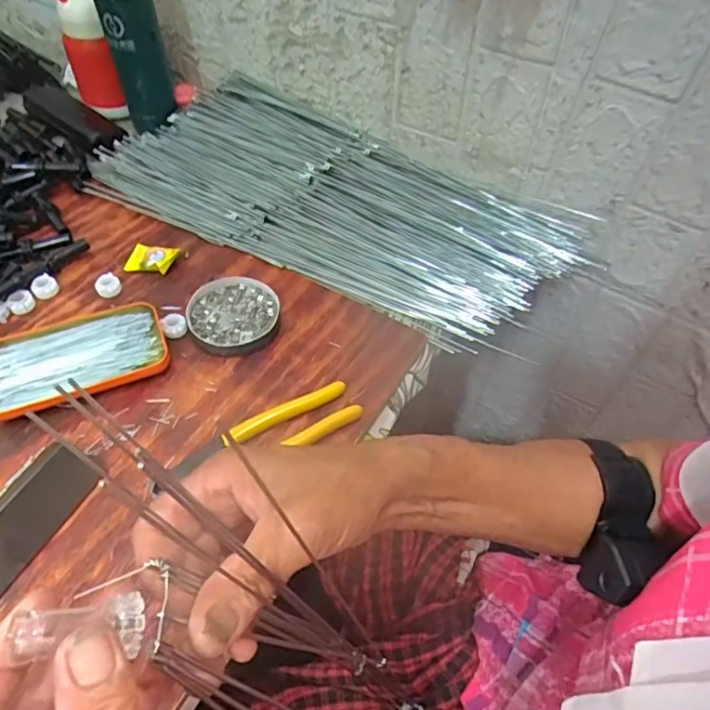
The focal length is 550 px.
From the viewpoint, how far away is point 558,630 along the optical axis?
1.477 ft

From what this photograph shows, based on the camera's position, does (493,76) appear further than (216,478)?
Yes

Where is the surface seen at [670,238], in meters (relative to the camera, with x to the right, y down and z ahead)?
(0.307, -0.114, 0.532)

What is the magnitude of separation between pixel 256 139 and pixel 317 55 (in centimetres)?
11.2

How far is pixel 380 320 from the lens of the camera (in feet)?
1.675

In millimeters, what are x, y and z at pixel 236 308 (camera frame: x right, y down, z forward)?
(-109, -43, 505)

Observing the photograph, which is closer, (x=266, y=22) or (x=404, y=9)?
(x=404, y=9)

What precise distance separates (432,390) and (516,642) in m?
0.497

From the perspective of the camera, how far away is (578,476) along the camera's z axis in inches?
13.06

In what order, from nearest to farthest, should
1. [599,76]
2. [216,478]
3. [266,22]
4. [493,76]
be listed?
[216,478] → [599,76] → [493,76] → [266,22]

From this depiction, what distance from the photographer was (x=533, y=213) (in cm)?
57.3

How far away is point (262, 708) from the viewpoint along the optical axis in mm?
471

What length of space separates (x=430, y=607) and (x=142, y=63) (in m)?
0.638

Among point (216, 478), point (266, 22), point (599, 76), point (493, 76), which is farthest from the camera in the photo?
point (266, 22)

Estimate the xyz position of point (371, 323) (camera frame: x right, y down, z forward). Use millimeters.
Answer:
(15, -29, 508)

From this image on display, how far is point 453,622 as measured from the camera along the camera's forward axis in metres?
0.471

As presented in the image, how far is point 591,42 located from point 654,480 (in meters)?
0.372

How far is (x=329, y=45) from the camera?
586 millimetres

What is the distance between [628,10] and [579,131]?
0.101 meters

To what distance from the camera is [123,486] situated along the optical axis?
40.0 cm

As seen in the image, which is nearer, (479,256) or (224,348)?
(224,348)

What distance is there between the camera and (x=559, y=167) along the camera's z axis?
0.543 meters

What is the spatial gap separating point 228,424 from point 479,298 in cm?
27.3
